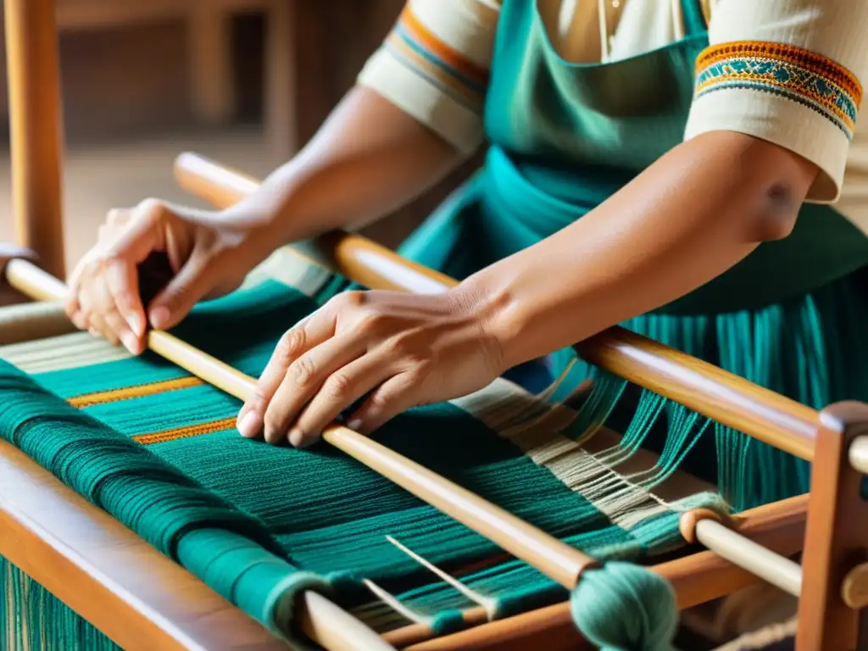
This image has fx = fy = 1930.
> Distance of point (x=437, y=257) from the lens, in metres? Just the number.
1.92
> Depth reading at the wooden dowel at (x=601, y=348), in metres? Just the number.
1.48
> Report the depth value at point (x=388, y=188). In metres, please. Just the number.
1.89
> How far off is point (x=314, y=375) from whoever took this picture, in metres? Just the number.
1.44
> camera to point (x=72, y=358) distance pls
In metres, please. Just the number.
1.64
> Now find how far the wooden dowel at (x=601, y=348) is from point (x=437, y=257). In metres, please. Just the number.
0.46
> Estimate the real-world distance between point (x=72, y=358) and point (x=388, y=188). In metres, please. Just the number.
0.40
